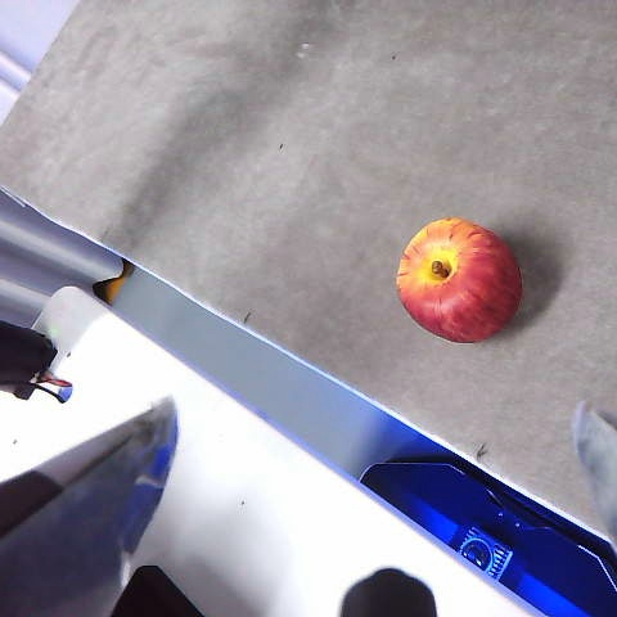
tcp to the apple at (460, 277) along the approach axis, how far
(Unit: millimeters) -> 188
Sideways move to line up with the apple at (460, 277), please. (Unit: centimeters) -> 4 right
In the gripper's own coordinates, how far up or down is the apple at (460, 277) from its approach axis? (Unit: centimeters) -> 3 down
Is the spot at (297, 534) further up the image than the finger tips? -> no
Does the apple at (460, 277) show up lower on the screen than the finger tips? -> no
